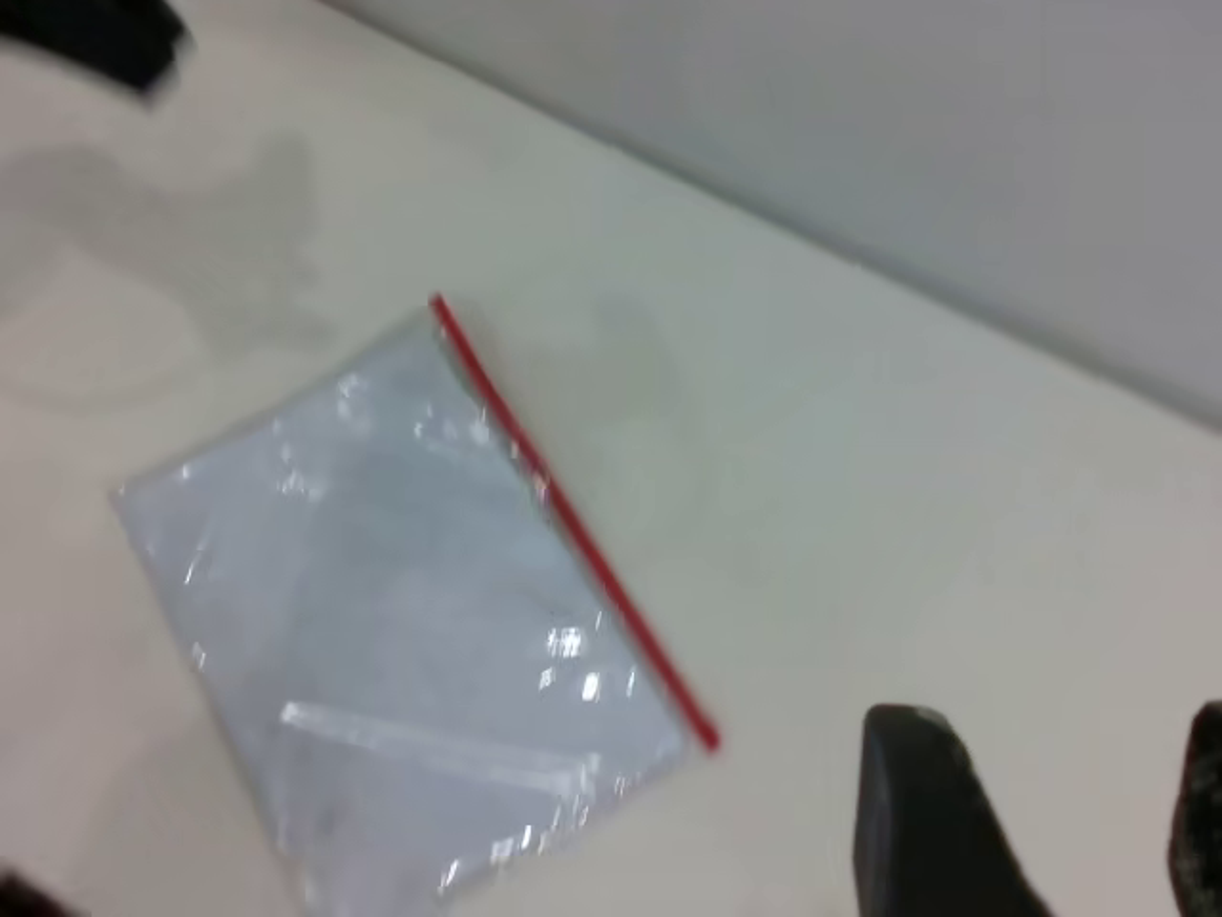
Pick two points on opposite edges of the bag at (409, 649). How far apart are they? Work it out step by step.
Real span ≈ 30.7 cm
Opposite edges: (267, 410), (528, 849)
Span in pixels = √((528 - 267)² + (849 - 410)²) = 511 px
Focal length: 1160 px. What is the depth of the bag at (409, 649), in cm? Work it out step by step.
Distance from the camera = focal length · real span / span in pixels = 1160 · 30.7 / 511 = 69.7 cm
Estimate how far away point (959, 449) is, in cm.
70.5
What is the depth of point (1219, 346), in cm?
65.9
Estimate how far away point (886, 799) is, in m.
0.105
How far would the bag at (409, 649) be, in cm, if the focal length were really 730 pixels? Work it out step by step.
Distance from the camera = focal length · real span / span in pixels = 730 · 30.7 / 511 = 43.9 cm
